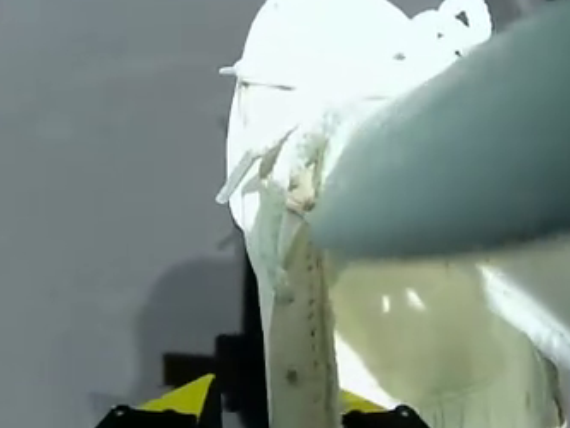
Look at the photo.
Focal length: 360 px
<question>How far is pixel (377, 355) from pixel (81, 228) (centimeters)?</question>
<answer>16</answer>
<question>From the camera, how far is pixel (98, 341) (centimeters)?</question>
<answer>16</answer>
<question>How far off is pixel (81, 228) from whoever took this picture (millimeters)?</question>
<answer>170</answer>
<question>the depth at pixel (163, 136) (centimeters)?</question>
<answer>18</answer>
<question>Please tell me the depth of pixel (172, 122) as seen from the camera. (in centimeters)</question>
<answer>18</answer>
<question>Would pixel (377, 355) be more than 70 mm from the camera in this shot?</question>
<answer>yes</answer>
